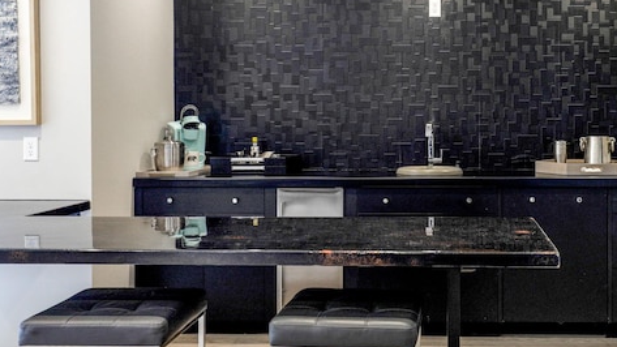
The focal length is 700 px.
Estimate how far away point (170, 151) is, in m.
4.105
